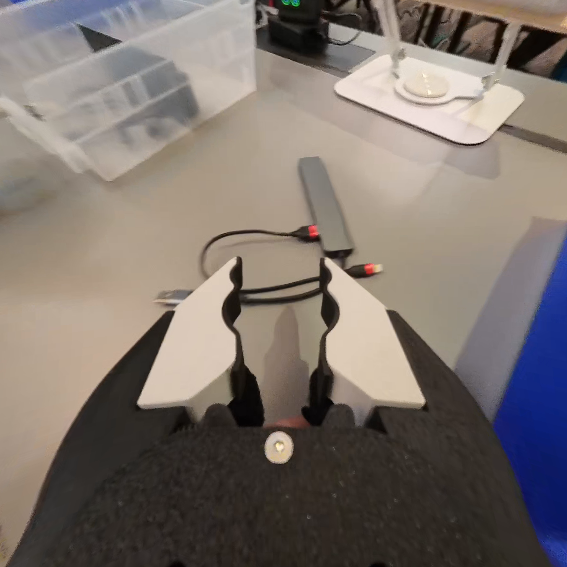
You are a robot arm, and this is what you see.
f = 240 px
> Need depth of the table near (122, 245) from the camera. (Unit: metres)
The camera is 0.238 m from the table near (122, 245).
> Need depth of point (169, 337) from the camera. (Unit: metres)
Somewhere near 0.081 m.
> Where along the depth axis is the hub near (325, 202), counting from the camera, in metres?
Looks like 0.242 m.
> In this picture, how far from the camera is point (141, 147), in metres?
Somewhere near 0.289 m.
